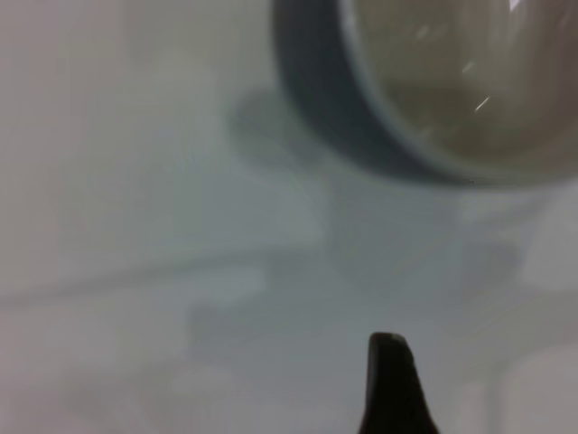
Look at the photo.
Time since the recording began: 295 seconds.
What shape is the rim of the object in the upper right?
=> Round and curved
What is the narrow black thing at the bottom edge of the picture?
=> A gripper finger
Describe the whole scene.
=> A blurry close-up shows a grey cup or bowl with a beige inside, partly cut off at the top right. It rests on a pale, shiny surface with soft shadows and faint lines. A dark gripper finger pokes up from the bottom edge.
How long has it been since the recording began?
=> It has been 295 seconds since the recording began.
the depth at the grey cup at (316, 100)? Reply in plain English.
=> The distance between the camera and the grey cup at (316, 100) comes out to 7.8 in.
